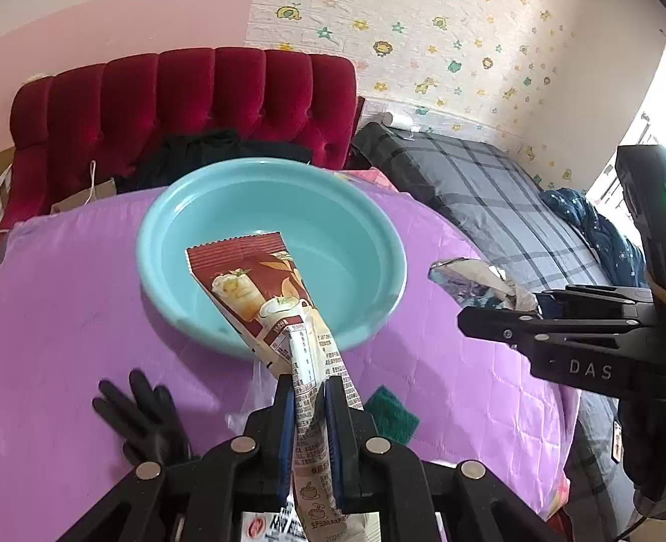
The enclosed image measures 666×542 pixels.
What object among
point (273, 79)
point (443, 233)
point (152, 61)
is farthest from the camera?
point (273, 79)

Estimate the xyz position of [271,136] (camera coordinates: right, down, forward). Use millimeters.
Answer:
(-206, -478, 1001)

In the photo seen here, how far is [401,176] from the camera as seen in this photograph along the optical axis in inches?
45.98

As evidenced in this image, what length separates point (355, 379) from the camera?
0.320 metres

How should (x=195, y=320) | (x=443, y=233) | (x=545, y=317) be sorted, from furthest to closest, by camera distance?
(x=443, y=233), (x=195, y=320), (x=545, y=317)

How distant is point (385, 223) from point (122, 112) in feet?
2.936

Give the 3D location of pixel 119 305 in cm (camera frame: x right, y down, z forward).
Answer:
(-24.1, 3.3, 28.9)

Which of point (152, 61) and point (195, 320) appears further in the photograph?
point (152, 61)

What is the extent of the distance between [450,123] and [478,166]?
0.301m

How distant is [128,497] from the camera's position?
0.044 metres

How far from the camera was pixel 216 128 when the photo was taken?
903 millimetres

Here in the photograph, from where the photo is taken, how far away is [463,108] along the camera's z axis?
1497mm

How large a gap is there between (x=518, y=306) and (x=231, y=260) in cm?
16.2

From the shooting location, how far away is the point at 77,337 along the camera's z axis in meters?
0.245

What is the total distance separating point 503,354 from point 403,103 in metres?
1.318

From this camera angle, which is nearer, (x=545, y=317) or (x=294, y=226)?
(x=545, y=317)

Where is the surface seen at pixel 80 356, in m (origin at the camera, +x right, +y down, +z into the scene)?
(-0.264, 0.083, 0.235)

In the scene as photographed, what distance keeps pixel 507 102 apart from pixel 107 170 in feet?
7.086

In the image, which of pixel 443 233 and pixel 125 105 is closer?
pixel 443 233

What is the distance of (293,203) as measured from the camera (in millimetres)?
403

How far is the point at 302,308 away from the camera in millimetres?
123

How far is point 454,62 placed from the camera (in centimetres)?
123.1

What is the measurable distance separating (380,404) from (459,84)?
1.700 meters
